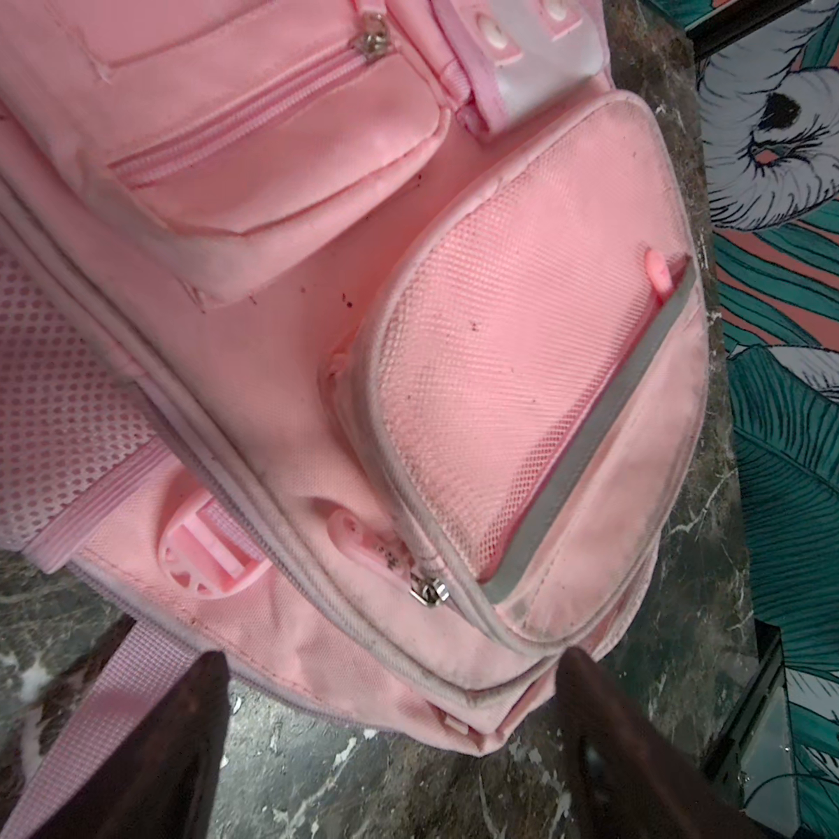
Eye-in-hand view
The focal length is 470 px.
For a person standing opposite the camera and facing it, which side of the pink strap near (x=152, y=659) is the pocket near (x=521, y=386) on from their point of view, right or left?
left
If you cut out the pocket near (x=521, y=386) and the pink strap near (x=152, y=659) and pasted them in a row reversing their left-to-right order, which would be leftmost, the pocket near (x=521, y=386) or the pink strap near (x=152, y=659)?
the pocket
